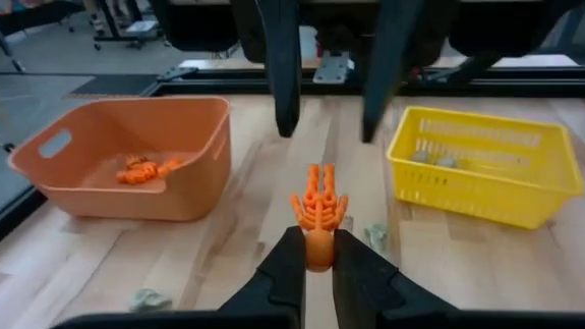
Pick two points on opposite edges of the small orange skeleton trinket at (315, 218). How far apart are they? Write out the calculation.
True size ~ 1.6 cm
Endpoints: (298, 223), (344, 211)
Size in pixels = sqrt((344 - 298)**2 + (223 - 211)**2) = 48 px
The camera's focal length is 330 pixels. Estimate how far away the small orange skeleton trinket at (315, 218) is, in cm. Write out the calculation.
Depth = focal length * true size / size in pixels = 330 * 1.6 / 48 = 11.0 cm
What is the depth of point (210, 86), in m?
0.584
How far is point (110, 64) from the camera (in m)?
3.413
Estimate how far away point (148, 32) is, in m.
3.783
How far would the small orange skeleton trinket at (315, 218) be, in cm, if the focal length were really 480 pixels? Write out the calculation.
Depth = focal length * true size / size in pixels = 480 * 1.6 / 48 = 16.0 cm
